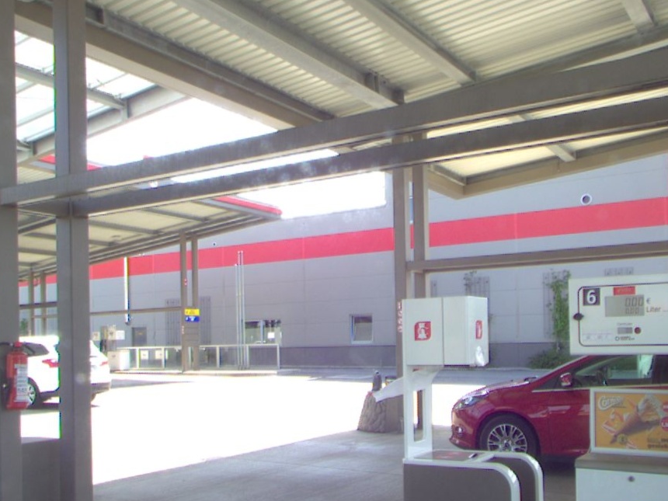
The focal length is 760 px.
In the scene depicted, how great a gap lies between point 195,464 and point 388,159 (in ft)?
17.4

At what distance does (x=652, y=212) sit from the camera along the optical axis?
28.9 meters

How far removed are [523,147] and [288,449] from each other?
259 inches

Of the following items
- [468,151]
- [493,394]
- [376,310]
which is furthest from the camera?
[376,310]

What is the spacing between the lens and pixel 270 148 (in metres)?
4.48

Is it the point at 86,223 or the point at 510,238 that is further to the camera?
the point at 510,238

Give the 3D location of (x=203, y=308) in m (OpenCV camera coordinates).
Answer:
(-6.85, 2.95, 39.89)

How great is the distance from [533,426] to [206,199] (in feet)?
14.7

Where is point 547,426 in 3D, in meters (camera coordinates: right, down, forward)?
(2.27, 1.80, 8.01)

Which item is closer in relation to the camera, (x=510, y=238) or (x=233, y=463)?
(x=233, y=463)

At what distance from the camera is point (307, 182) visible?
5.30m

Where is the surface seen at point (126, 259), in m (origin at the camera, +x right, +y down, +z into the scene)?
(-11.72, 0.49, 43.00)

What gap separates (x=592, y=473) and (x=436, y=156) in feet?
16.6

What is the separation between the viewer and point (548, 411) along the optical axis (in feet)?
26.4

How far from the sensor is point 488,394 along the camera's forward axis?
8.48 meters

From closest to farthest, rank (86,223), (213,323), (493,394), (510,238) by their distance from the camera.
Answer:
(86,223)
(493,394)
(510,238)
(213,323)

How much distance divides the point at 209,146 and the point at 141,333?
129ft

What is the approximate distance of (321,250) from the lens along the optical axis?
120 feet

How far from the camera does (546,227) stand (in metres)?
30.9

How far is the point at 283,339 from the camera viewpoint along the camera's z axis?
37.1 metres

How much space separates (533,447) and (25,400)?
518cm

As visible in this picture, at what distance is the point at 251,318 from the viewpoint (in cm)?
3822

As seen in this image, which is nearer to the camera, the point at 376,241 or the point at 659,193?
the point at 659,193
